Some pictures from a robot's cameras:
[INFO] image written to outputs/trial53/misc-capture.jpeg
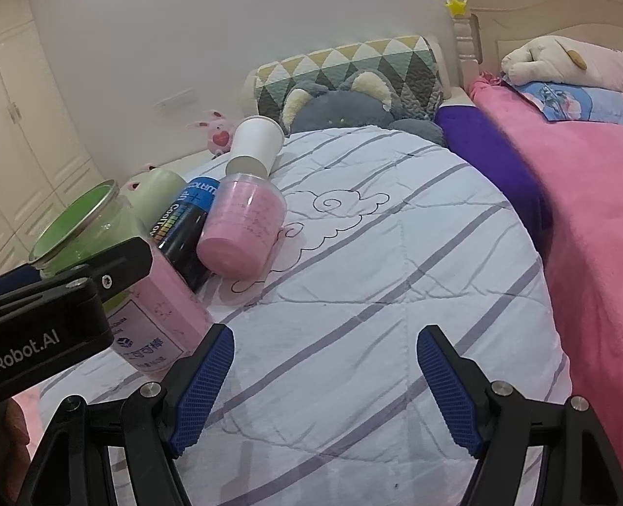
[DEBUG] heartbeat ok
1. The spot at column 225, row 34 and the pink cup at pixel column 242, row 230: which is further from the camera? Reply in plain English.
Ranking the spot at column 225, row 34 and the pink cup at pixel column 242, row 230 by depth, the farther comes out as the spot at column 225, row 34.
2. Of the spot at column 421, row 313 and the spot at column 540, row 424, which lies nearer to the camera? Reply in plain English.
Between the spot at column 421, row 313 and the spot at column 540, row 424, the lens is nearest to the spot at column 540, row 424.
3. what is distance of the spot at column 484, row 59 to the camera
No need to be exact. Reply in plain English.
As far as I can tell, the spot at column 484, row 59 is 0.81 meters from the camera.
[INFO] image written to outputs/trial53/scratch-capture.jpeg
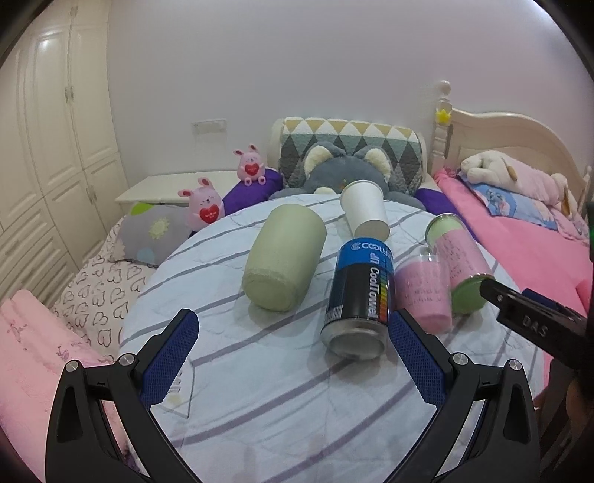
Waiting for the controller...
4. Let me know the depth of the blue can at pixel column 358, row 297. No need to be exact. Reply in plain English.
The distance between the lens and the blue can at pixel column 358, row 297 is 0.17 meters.
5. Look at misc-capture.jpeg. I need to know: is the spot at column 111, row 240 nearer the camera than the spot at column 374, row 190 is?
yes
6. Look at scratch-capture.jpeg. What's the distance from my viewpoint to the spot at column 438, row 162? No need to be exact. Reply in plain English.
The distance between the lens and the spot at column 438, row 162 is 0.96 meters.
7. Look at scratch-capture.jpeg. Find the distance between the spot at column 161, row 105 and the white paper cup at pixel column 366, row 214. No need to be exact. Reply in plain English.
Taking depth into account, the spot at column 161, row 105 and the white paper cup at pixel column 366, row 214 are 1.52 meters apart.
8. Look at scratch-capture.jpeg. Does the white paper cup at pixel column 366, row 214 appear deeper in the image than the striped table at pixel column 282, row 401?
yes
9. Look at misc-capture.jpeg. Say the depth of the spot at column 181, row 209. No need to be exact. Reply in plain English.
The spot at column 181, row 209 appears at a camera distance of 0.25 meters.
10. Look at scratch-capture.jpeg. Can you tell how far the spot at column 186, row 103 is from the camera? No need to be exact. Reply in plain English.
The distance from the camera to the spot at column 186, row 103 comes out to 1.09 meters.
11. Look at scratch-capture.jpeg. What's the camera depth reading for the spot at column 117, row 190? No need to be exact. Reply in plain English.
Relative to the camera, the spot at column 117, row 190 sits at a depth of 1.46 meters.
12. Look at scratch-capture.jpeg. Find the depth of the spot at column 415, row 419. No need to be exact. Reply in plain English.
The spot at column 415, row 419 appears at a camera distance of 0.13 meters.
